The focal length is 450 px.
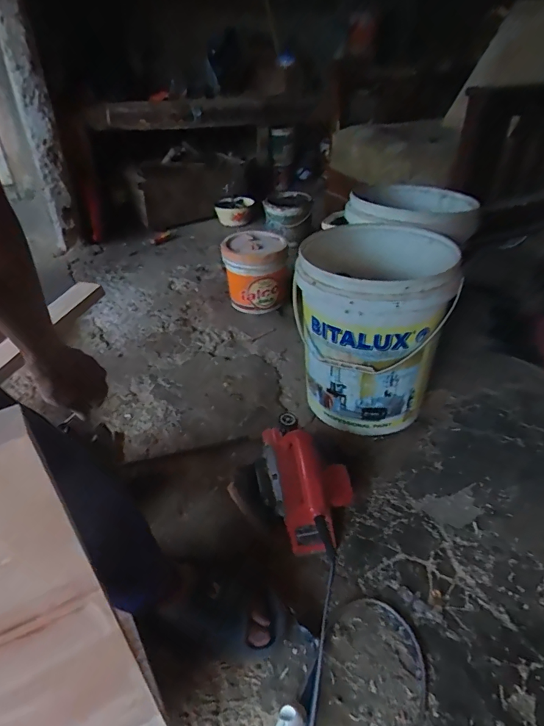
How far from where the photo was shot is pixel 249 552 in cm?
76.7

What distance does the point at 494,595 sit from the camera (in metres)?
0.689

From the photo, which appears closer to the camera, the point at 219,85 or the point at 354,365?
the point at 354,365

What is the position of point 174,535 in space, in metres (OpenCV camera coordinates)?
(-0.172, 0.305, 0.789)

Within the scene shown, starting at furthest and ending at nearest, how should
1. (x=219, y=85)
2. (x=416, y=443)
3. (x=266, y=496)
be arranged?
1. (x=219, y=85)
2. (x=416, y=443)
3. (x=266, y=496)

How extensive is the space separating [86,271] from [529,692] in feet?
5.399

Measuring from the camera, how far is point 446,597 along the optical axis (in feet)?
2.249

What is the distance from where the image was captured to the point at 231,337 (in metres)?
1.277

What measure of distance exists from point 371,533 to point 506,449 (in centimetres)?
36.7

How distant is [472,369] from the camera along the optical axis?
115.4 centimetres

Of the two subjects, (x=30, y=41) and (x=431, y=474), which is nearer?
(x=431, y=474)

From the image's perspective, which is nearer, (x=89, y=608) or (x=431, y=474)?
(x=89, y=608)

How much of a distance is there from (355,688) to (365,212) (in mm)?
880

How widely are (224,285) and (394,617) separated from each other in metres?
1.111

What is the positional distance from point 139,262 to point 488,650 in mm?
1544

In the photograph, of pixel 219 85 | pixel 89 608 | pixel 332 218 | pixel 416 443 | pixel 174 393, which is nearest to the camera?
pixel 89 608

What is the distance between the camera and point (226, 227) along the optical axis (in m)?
1.910

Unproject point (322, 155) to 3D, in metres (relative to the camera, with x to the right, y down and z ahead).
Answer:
(0.236, -0.964, 2.067)

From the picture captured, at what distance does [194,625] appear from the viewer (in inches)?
23.68

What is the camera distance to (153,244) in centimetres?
180.5

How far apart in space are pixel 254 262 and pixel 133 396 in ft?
1.630

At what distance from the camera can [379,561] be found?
29.18 inches

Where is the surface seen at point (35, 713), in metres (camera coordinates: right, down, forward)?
(-0.160, 0.236, 0.300)
